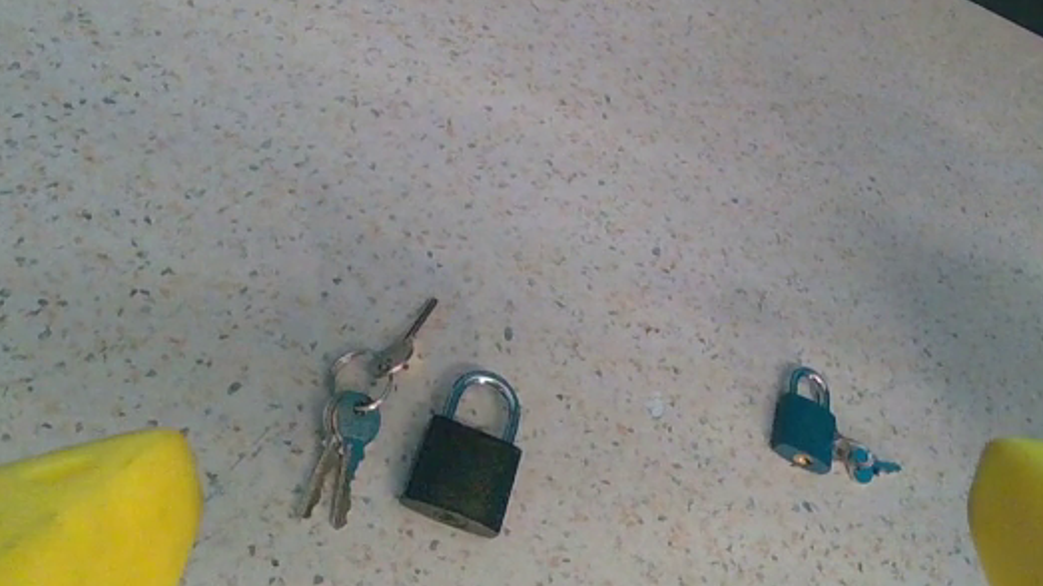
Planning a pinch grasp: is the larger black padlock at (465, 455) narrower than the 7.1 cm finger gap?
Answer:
yes
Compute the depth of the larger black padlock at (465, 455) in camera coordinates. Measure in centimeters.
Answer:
around 24.4 cm
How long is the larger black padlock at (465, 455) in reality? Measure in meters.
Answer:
around 0.053 m
